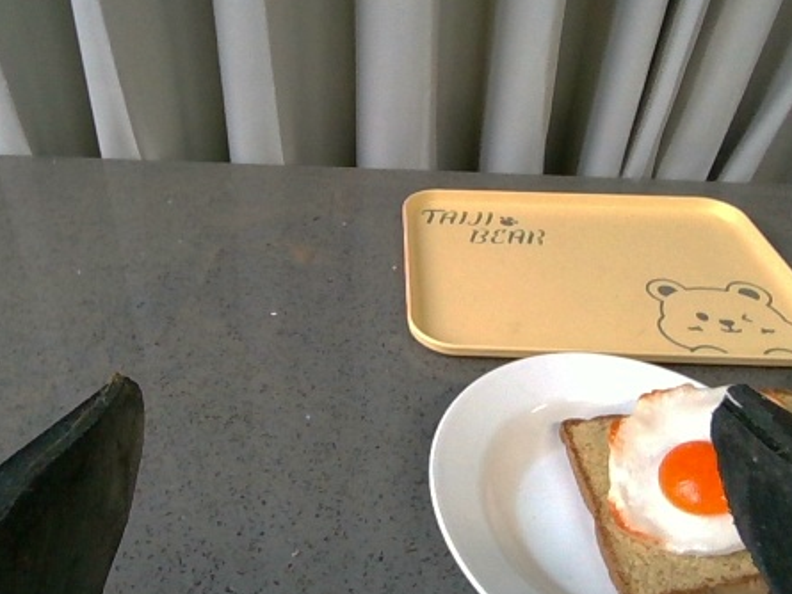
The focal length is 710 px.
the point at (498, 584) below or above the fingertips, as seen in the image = Below.
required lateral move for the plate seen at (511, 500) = Right.
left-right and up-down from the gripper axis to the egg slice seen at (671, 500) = 13.5 cm to the right, 19.1 cm down.
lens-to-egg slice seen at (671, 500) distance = 32.4 cm.
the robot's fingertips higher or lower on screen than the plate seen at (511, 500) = Higher.
